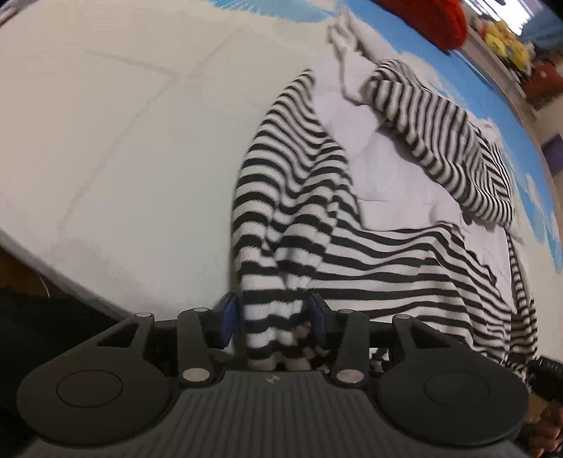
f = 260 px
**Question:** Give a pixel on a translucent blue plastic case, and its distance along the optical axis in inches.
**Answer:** I can't spot any translucent blue plastic case.

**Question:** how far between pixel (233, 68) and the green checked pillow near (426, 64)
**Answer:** I can't spot any green checked pillow.

